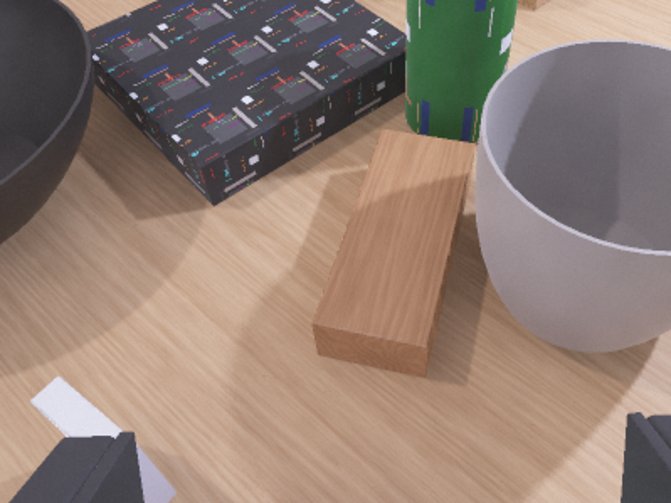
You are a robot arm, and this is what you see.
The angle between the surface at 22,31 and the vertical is 30°.
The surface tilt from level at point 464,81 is 90°.
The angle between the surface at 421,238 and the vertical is 90°.
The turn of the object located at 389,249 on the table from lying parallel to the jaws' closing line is 74°.
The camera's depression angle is 53°.
